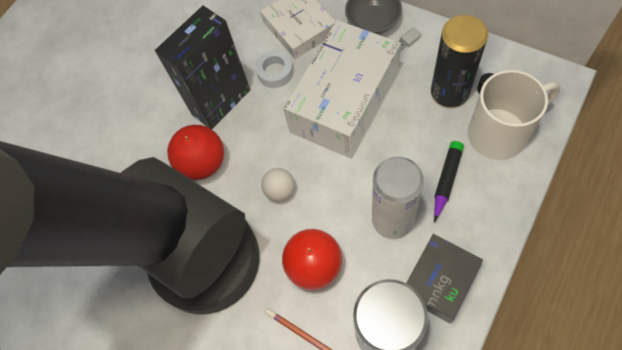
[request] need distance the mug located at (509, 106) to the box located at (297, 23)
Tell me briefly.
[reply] Around 12.5 inches, point to point.
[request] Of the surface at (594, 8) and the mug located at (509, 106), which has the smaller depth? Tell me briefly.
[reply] That's the mug located at (509, 106).
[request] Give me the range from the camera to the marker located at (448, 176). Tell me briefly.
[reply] Somewhere near 27.5 inches.
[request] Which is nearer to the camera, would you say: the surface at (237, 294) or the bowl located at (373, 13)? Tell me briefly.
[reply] The surface at (237, 294), by the look of it.
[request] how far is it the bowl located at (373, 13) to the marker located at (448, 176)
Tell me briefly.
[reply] 11.3 inches
